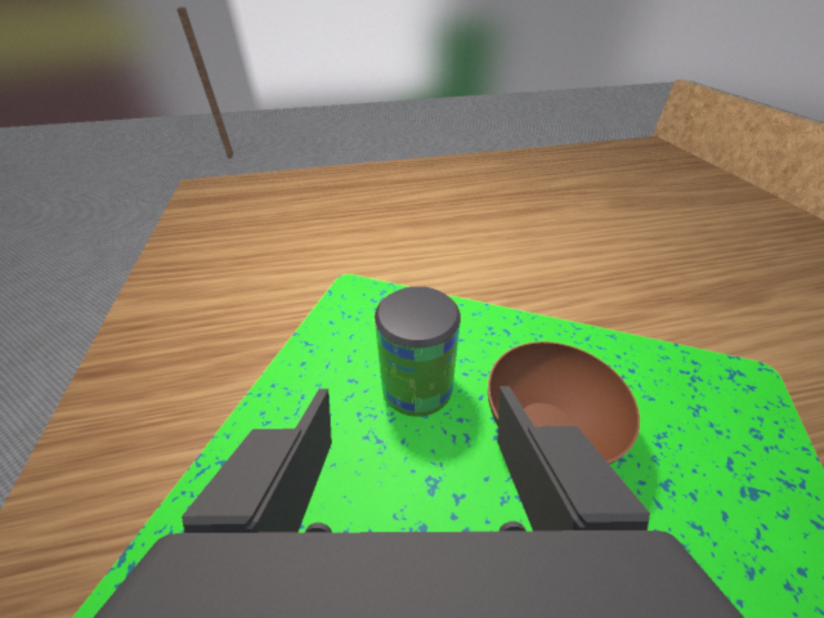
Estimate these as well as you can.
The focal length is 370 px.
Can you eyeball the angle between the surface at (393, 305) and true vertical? Roughly 90°
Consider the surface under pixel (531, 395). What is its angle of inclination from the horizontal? Roughly 40°
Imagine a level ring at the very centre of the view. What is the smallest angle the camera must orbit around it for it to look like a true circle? Roughly 47°
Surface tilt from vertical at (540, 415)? Roughly 90°
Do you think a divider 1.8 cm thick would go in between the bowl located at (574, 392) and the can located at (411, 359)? Yes
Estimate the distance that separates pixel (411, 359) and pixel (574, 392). Roughly 17.5 cm
